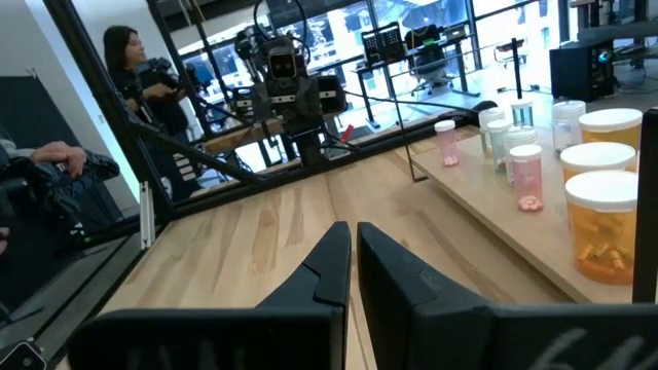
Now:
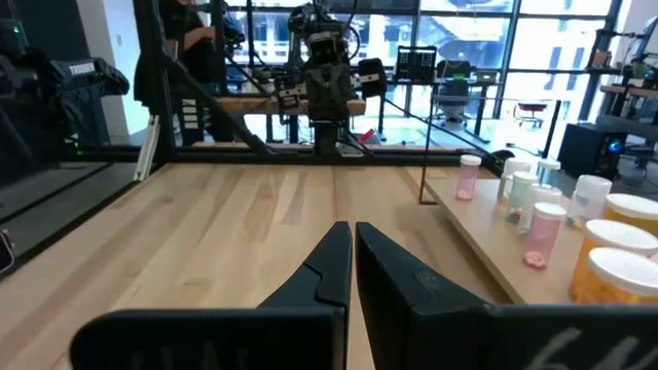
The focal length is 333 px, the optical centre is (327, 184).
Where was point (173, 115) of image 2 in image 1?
[160, 176]
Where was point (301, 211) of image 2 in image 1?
[303, 227]
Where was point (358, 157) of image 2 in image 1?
[345, 156]
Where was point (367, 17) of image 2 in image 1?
[324, 16]
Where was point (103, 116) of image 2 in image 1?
[109, 195]
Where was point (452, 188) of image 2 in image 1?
[439, 157]
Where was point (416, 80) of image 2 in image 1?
[389, 59]
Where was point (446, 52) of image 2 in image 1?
[410, 23]
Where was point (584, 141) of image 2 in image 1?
[571, 61]
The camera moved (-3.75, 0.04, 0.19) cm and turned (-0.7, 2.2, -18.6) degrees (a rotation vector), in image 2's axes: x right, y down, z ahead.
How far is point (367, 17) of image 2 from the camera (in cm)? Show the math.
Same point in image 1: (324, 16)
Lens distortion: small
With the camera's turn undone = (324, 16) rotated by (0.7, -2.2, 18.6) degrees = (366, 17)
Disparity in x = 366 − 367 = -1 px, too small to triangulate
Depth by eye ≈ 372.1 cm
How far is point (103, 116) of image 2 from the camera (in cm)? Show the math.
Same point in image 1: (109, 195)
Lens distortion: small
With the camera's turn undone = (109, 195) rotated by (0.7, -2.2, 18.6) degrees = (99, 117)
Disparity in x = 99 − 103 = -4 px, too small to triangulate
Depth by eye ≈ 359.2 cm
